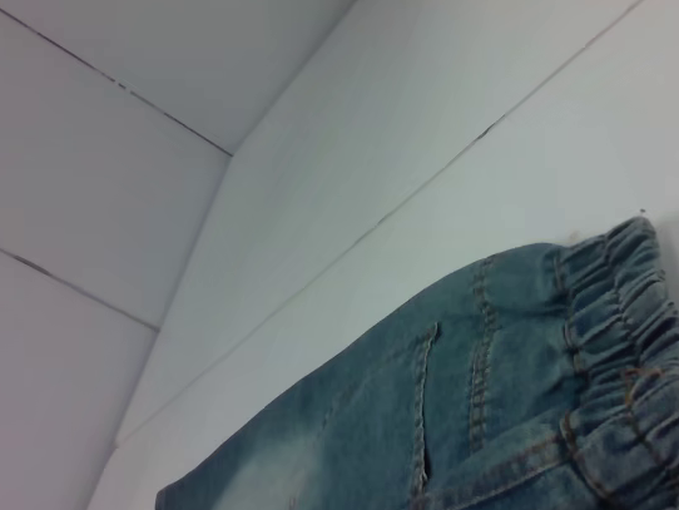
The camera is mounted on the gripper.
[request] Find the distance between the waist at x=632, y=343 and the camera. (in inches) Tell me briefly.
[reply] The depth is 10.7 inches.
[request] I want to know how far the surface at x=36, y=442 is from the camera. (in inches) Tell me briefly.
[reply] I'd say 36.2 inches.
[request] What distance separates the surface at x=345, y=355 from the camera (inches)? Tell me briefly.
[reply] Roughly 18.7 inches.
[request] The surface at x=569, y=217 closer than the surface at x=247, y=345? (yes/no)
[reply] Yes
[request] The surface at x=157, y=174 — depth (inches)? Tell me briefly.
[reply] The camera is 46.8 inches from the surface at x=157, y=174.
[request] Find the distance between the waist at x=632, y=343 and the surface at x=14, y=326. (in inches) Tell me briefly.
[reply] It's about 33.9 inches.
